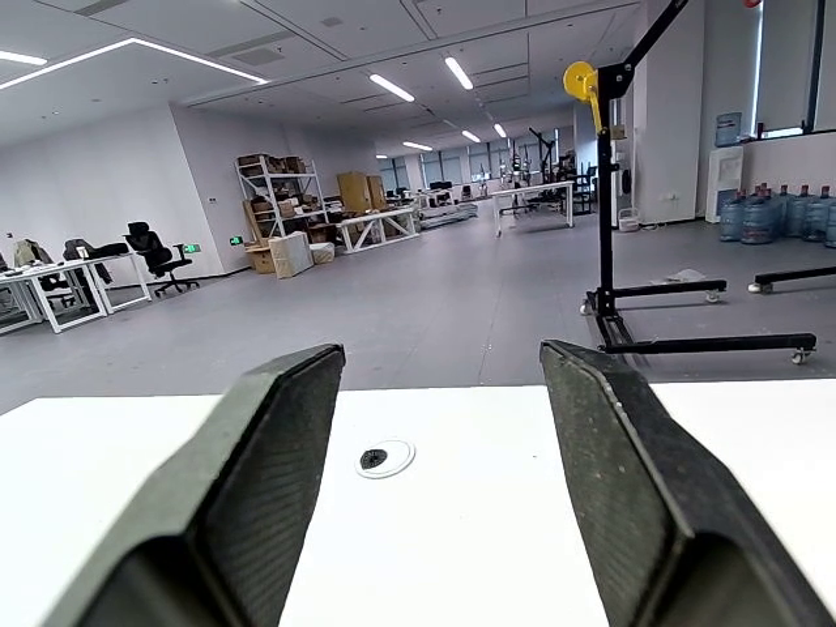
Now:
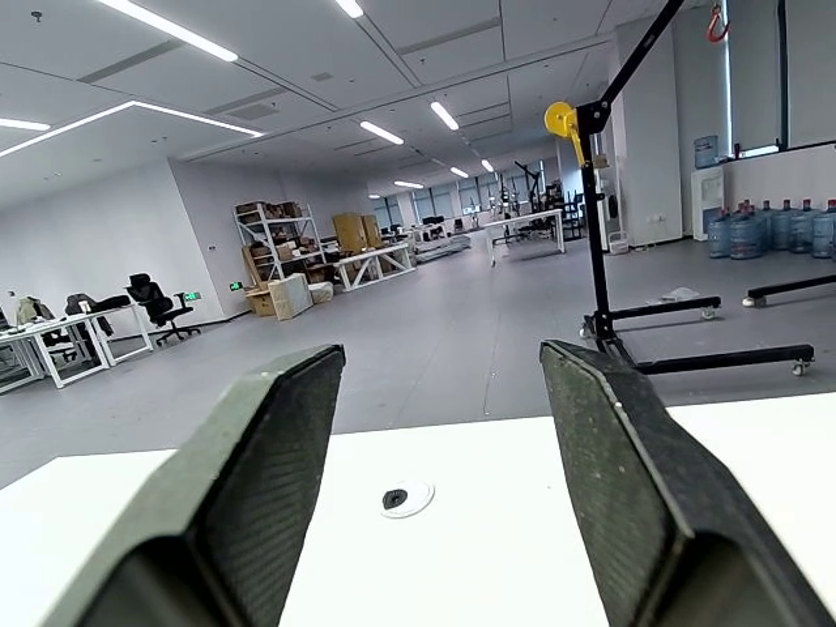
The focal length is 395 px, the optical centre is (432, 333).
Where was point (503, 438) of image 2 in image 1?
[493, 404]
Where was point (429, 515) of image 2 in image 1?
[409, 476]
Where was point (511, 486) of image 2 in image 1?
[497, 452]
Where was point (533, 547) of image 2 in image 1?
[514, 515]
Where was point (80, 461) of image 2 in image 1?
[63, 403]
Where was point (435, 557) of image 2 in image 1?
[412, 518]
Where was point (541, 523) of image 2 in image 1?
[524, 490]
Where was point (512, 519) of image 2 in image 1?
[495, 485]
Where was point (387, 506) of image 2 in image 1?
[365, 465]
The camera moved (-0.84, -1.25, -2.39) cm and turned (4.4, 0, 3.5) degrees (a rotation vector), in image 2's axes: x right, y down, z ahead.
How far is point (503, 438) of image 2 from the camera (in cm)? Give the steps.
Match in image 1: (493, 404)
Lens distortion: small
With the camera's turn undone = (493, 404) rotated by (-4.4, 0, -3.5) degrees = (499, 432)
Shift in y = 432 - 438 = -6 px, too small to triangulate
Estimated depth ≈ 46.0 cm
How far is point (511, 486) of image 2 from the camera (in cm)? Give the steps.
Match in image 1: (497, 452)
Lens distortion: small
With the camera's turn undone = (497, 452) rotated by (-4.4, 0, -3.5) degrees = (507, 482)
Shift in x = 507 - 511 = -4 px, too small to triangulate
Estimated depth ≈ 38.1 cm
